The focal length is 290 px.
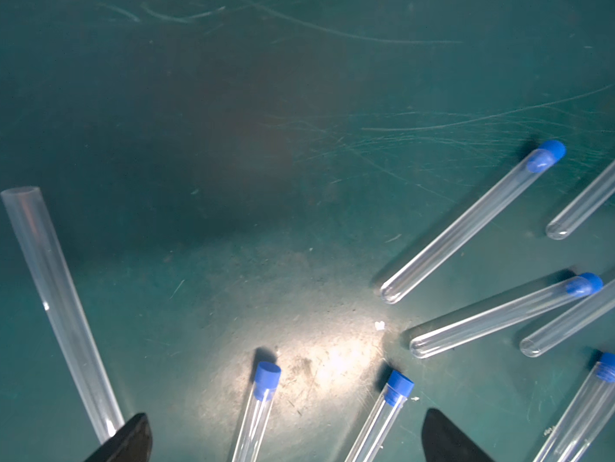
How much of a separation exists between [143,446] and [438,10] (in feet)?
0.838

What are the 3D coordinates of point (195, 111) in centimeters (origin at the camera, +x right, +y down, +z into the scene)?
(-6.3, -6.2, 16.0)

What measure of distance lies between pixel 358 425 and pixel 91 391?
0.174 m

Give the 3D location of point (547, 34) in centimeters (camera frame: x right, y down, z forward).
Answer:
(16.3, -12.6, 21.5)

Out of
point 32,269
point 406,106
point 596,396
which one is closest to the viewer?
point 32,269

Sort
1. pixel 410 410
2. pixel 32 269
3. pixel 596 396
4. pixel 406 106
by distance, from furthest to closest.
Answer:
pixel 596 396, pixel 410 410, pixel 406 106, pixel 32 269

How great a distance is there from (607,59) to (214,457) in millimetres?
379

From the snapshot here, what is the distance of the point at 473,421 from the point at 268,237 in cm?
21.3

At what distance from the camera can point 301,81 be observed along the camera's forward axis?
0.571ft

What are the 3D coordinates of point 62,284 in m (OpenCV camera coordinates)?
(-0.135, 0.027, 0.148)

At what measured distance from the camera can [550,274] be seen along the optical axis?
237 millimetres

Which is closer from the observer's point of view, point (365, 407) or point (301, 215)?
point (301, 215)

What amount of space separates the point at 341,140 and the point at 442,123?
7.1 cm

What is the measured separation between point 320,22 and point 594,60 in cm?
20.5

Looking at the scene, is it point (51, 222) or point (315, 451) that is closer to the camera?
point (51, 222)

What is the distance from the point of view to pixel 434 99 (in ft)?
0.648

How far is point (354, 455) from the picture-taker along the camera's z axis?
0.683 ft

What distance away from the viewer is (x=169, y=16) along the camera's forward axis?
0.502 ft

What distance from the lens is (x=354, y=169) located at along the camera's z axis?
0.188 meters

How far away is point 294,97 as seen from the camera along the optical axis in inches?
6.84

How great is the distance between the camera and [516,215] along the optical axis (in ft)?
0.733

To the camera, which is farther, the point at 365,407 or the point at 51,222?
the point at 365,407

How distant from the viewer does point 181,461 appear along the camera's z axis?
17.6 centimetres
